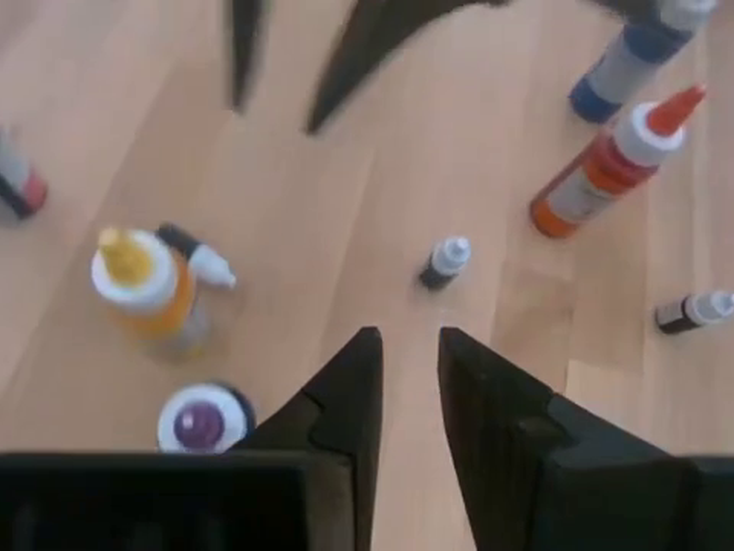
point column 485, row 253 z distance from camera - 30 cm
point column 11, row 172 camera distance - 24 cm
camera depth of point column 48, row 196 - 27 cm
point column 354, row 470 observed depth - 7 cm
point column 51, row 88 observed depth - 29 cm
range to point column 288, row 233 - 29 cm
estimated depth of point column 571, row 198 - 28 cm
